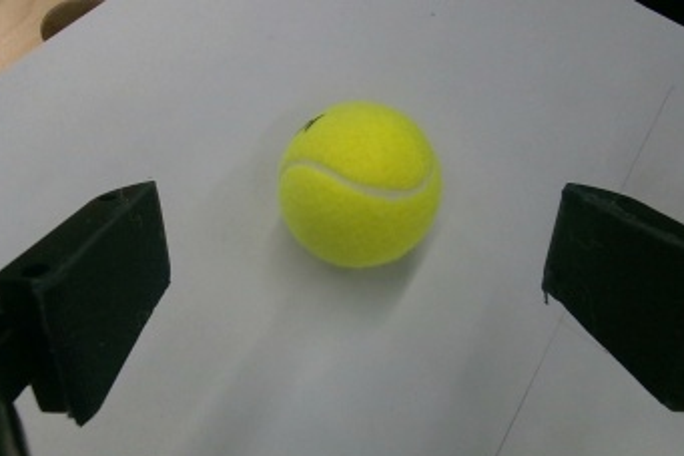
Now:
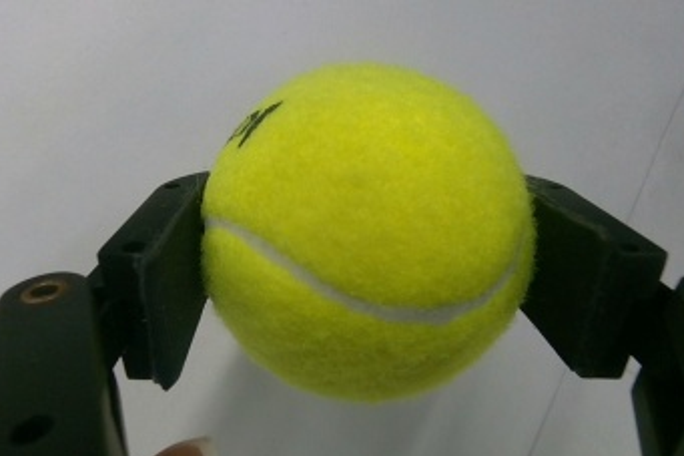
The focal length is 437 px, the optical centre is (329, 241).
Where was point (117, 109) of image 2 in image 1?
[194, 115]
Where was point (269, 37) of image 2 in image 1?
[317, 68]
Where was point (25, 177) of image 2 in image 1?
[118, 162]
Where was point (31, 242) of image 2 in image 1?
hidden
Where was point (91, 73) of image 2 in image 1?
[175, 86]
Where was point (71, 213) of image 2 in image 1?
hidden
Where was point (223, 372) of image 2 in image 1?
[271, 324]
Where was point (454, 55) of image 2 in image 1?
[465, 92]
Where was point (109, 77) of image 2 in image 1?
[189, 90]
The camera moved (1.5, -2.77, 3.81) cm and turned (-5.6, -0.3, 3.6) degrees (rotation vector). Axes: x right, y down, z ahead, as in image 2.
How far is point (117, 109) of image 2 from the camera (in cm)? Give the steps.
Same point in image 1: (194, 115)
Lens distortion: small
Corrected for the turn = (194, 115) rotated by (5.6, 0.3, -3.6) degrees = (183, 77)
Disparity in x = 183 − 117 = 66 px
Pixels from centre = 183 − 329 = -146 px
Depth = (focal length × move right − pixels from centre × move ahead) / disparity = (437 × 1.5 − (-146) × 3.81) / 66 = (655.5 − (-556.26)) / 66 = 1211.76 / 66 = 18.4 cm
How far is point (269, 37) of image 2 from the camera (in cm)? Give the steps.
Same point in image 1: (317, 68)
Lens distortion: small
Corrected for the turn = (317, 68) rotated by (5.6, 0.3, -3.6) degrees = (306, 18)
Disparity in x = 306 − 269 = 37 px
Pixels from centre = 306 − 329 = -23 px
Depth = (focal length × move right − pixels from centre × move ahead) / disparity = (437 × 1.5 − (-23) × 3.81) / 37 = (655.5 − (-87.63)) / 37 = 743.13 / 37 = 20.1 cm
